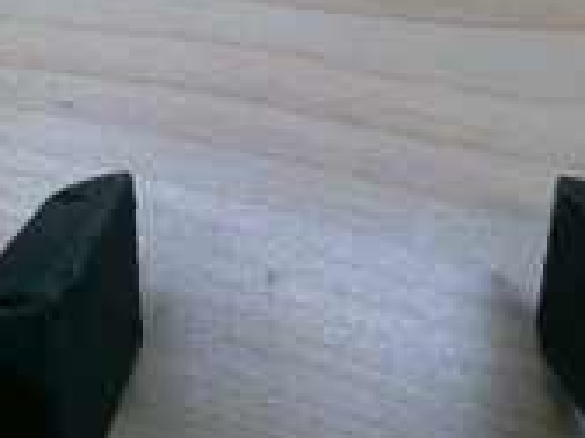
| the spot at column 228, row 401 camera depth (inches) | 4 |
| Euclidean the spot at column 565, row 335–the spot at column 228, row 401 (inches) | 2 |
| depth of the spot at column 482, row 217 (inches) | 5 |
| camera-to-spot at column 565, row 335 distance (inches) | 4 |
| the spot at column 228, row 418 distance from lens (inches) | 4 |
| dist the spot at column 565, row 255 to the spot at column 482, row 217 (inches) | 1 |
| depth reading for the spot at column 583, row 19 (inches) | 5 |
